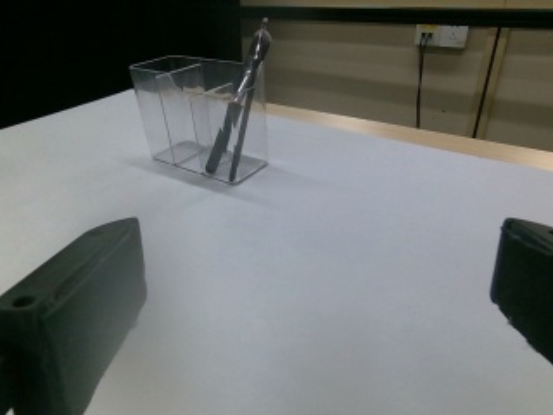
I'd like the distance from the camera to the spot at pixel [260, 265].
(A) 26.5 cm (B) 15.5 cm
A

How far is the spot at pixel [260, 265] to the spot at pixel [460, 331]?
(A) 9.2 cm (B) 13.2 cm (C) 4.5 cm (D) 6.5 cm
B

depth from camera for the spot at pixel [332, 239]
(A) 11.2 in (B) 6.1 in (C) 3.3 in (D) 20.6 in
A

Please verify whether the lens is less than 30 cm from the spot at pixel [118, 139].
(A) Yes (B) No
B

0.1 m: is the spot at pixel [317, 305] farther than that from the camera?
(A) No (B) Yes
B

